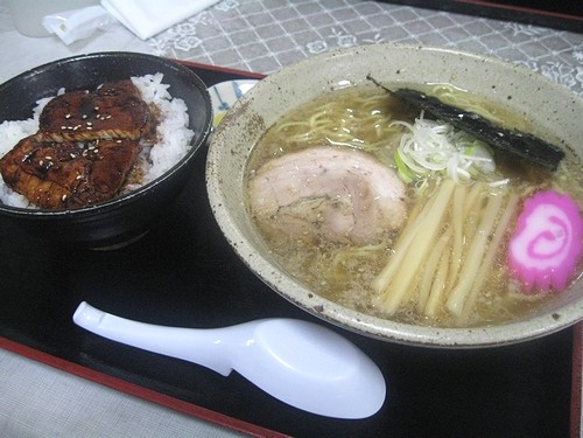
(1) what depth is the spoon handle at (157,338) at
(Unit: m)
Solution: 0.404 m
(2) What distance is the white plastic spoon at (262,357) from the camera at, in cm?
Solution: 38.6 cm
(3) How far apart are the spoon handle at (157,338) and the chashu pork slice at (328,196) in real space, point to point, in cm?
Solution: 11.8 cm
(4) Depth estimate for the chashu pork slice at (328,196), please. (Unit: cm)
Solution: 42.7 cm
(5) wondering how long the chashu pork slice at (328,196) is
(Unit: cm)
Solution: 8.6 cm
